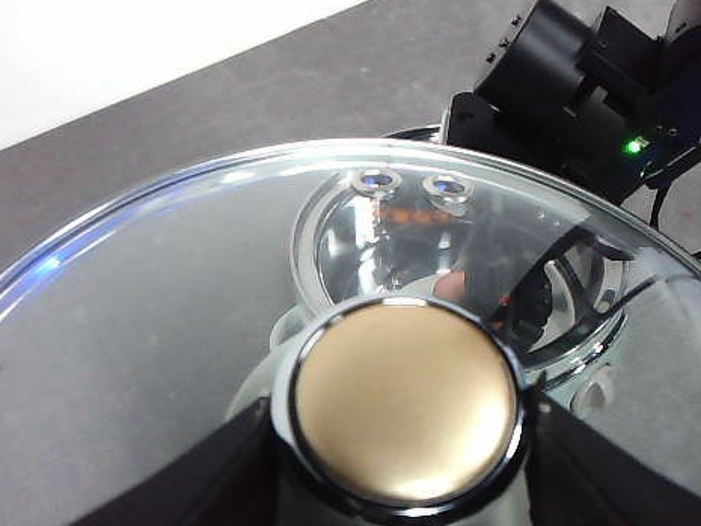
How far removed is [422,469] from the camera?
101mm

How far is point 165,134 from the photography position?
0.814 m

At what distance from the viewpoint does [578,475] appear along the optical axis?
0.093m

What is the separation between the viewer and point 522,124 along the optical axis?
0.361 m

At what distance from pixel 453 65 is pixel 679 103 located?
1.714 feet

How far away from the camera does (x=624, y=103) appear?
33.8 cm

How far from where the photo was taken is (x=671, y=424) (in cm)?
18.3

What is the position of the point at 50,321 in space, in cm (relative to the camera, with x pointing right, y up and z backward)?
(-7.8, -1.5, -18.5)

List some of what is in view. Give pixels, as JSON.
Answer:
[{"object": "glass lid", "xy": [119, 347]}]

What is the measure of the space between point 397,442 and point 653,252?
120 millimetres

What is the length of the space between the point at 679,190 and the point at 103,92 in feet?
2.136

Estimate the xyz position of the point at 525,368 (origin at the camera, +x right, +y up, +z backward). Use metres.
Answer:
(0.053, -0.032, -0.203)

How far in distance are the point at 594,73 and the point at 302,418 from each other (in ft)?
0.934

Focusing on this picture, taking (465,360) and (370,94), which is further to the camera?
(370,94)

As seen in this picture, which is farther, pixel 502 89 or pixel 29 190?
pixel 29 190

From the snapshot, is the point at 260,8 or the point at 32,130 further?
the point at 260,8

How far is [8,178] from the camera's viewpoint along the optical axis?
0.793 metres

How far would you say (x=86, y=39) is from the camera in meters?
0.782
